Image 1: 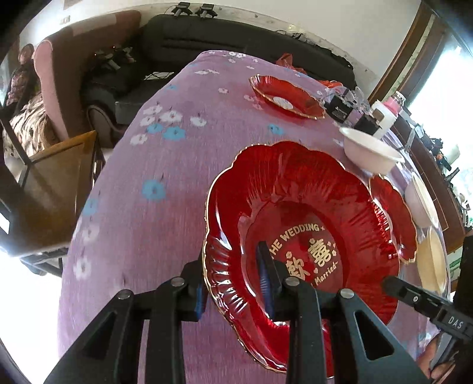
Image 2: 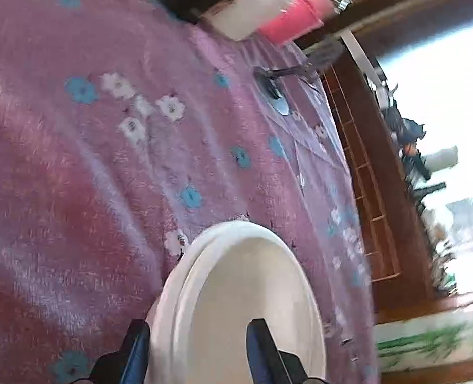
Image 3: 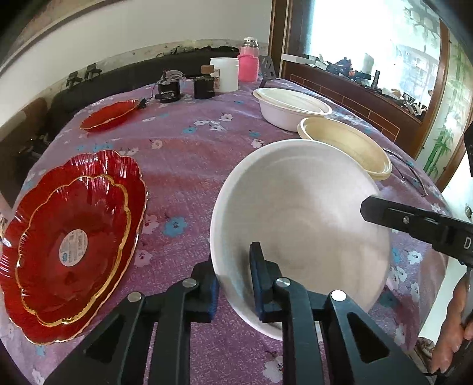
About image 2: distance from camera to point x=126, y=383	7.3 centimetres
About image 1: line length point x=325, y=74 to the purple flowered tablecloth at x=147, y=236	162.8 centimetres
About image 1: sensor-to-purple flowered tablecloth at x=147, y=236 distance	12.5 centimetres
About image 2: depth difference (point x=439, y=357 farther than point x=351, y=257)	38.9 centimetres
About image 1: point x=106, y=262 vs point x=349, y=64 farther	Point x=349, y=64
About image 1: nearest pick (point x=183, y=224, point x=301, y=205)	Point x=183, y=224
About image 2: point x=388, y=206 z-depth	100.4 centimetres
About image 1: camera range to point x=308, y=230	16.1 centimetres
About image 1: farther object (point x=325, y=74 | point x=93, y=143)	Point x=325, y=74
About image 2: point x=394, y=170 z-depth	101.7 centimetres
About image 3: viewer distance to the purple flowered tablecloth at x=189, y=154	23.4 centimetres
